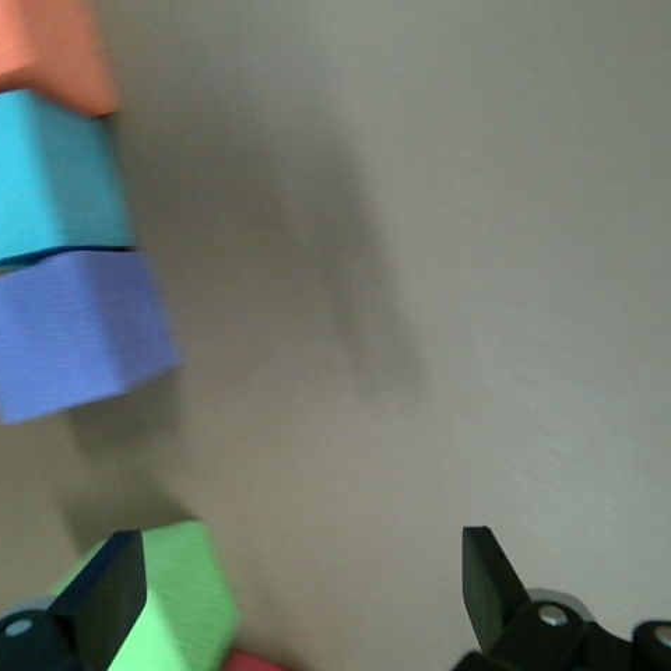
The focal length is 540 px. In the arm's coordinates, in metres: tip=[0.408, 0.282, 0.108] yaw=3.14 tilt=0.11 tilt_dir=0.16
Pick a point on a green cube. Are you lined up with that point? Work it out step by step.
Green cube: pixel (175, 603)
Where the gripper would land: (341, 426)
Error right in the image: about -0.074 m
Error up in the image: about -0.074 m
Image right, in the arm's axes = (cos(yaw), sin(yaw)) = (cos(3.14), sin(3.14)) = (-1.000, 0.002)
Image up, in the arm's axes = (-sin(yaw), cos(yaw)) = (-0.002, -1.000)
Move = error right * image right + error up * image up = -0.074 * (-1.000, 0.002) + (-0.074) * (-0.002, -1.000) = (0.074, 0.074) m
Goal = tip + move = (0.408, 0.282) + (0.074, 0.074) = (0.482, 0.356) m
Length of the move = sqrt(0.074^2 + 0.074^2) = 0.105 m
Lined up (within 0.02 m)? 0.105 >= 0.02, so no
